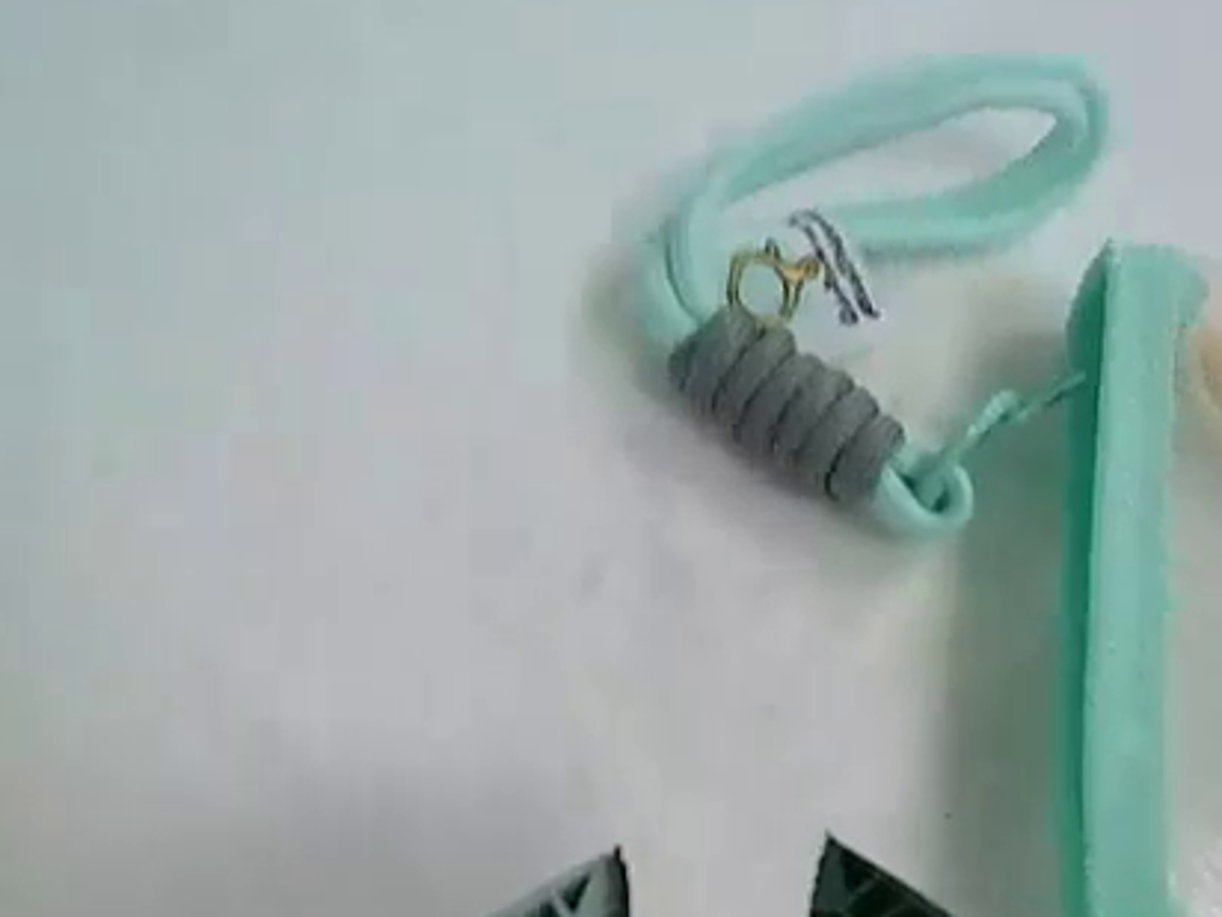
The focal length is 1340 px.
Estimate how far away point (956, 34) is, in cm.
28.5
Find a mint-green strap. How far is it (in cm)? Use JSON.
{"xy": [920, 497], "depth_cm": 23.3}
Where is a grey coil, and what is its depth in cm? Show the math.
Pixel: (787, 408)
Endpoints: (693, 336), (878, 475)
Size in pixels = √((878 - 693)² + (475 - 336)²) = 231 px
Actual size ≈ 4.1 cm
Depth = focal length × actual size / size in pixels = 1340 × 4.1 / 231 = 23.8 cm
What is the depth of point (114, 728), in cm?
21.1
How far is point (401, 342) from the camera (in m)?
0.242
